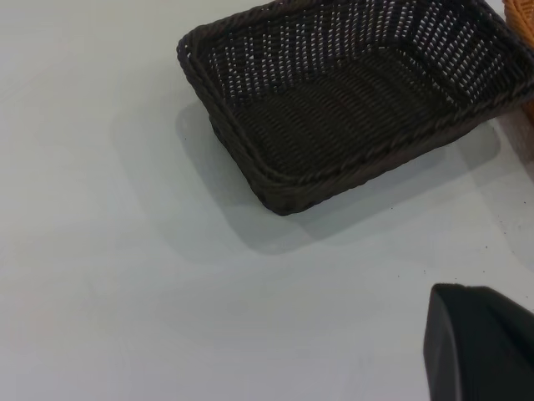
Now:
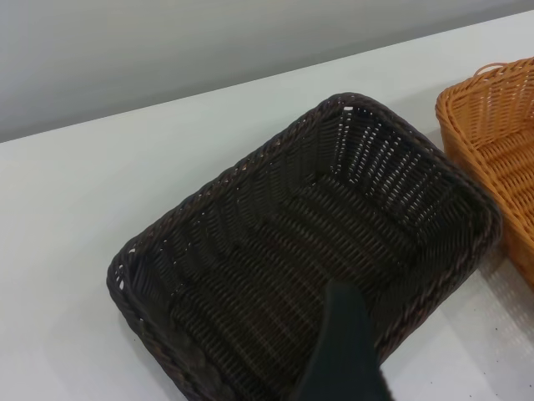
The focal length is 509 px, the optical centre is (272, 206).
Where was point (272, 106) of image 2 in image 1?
out of view
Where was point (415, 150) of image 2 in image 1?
[475, 15]
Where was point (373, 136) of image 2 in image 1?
[439, 7]
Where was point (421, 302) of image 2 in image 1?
[453, 123]
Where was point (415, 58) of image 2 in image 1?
out of view
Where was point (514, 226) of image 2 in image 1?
out of view
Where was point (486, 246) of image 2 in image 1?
[526, 90]
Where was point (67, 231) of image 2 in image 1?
[146, 56]
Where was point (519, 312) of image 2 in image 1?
out of view
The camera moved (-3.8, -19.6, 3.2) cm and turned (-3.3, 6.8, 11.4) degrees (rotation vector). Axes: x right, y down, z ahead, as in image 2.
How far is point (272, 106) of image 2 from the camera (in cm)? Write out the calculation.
In image 1: out of view, so can't triangulate
Estimated depth ~ 63.8 cm
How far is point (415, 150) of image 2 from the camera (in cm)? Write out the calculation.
In image 1: (475, 15)
Lens distortion: small
Without the rotation = (475, 15) rotated by (3.3, -6.8, -11.4) degrees = (369, -42)
Shift in y = -42 - 150 = -192 px
Pixels from centre = -42 - 206 = -248 px
Depth = (focal length * move down - pixels from centre * move ahead) / shift = (509 * (-19.6) - (-248) * 3.2) / (-192) = (-9976.4 - (-793.6)) / (-192) = -9182.8 / (-192) = 47.8 cm
